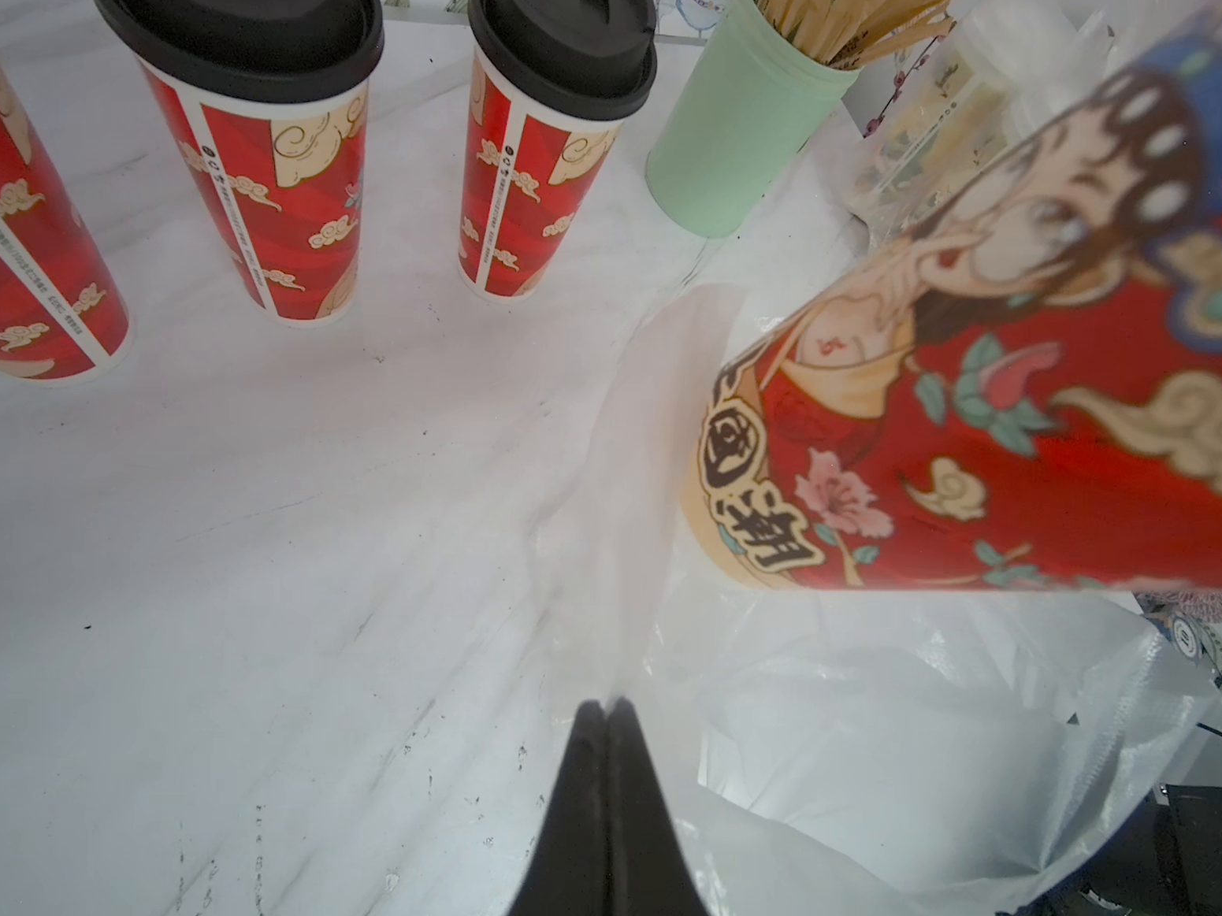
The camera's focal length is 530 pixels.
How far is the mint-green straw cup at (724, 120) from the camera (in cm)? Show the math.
Actual span ≈ 14.4 cm
Edge pixels: (658, 203), (788, 42)
Span in pixels = √((788 - 658)² + (203 - 42)²) = 207 px
Distance = focal length · actual span / span in pixels = 530 · 14.4 / 207 = 36.9 cm
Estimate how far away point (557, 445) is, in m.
0.352
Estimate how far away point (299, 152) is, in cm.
20.5
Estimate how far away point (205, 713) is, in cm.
24.2
